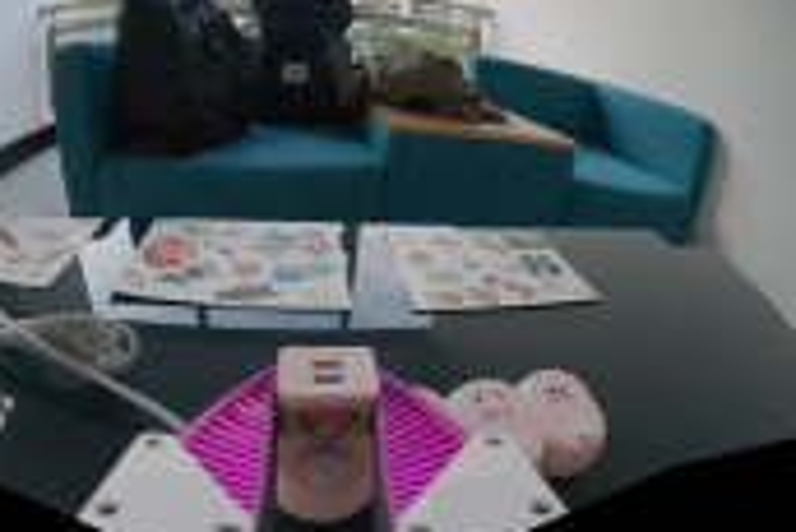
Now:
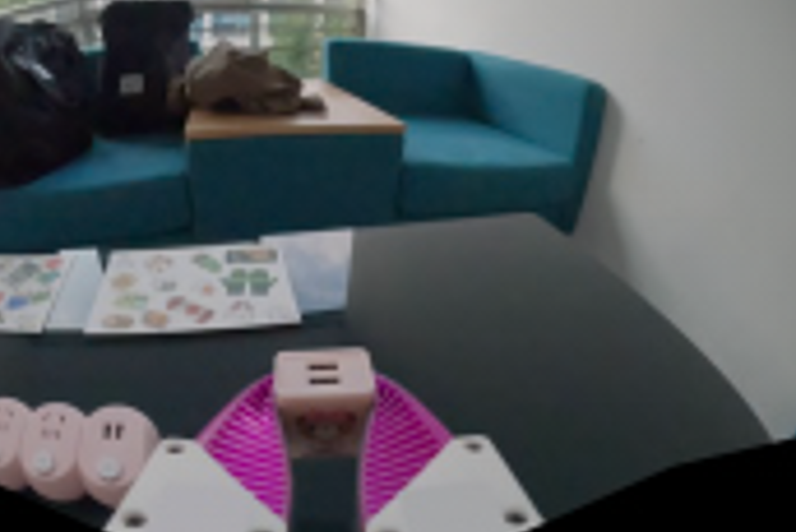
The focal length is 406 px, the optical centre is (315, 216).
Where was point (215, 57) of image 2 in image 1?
[407, 55]
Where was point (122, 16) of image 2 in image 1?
[282, 3]
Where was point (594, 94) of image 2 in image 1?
[708, 132]
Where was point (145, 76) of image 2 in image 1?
[310, 66]
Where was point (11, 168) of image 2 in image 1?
[174, 137]
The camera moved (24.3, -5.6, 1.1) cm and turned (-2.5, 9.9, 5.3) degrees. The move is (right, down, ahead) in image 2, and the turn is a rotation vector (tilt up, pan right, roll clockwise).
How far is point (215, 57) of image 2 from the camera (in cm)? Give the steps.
Same point in image 1: (407, 55)
Lens distortion: too large to triangulate
Depth ~ 84.3 cm
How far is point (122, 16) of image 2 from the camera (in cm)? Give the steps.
Same point in image 1: (282, 3)
Lens distortion: too large to triangulate
Depth ~ 103.3 cm
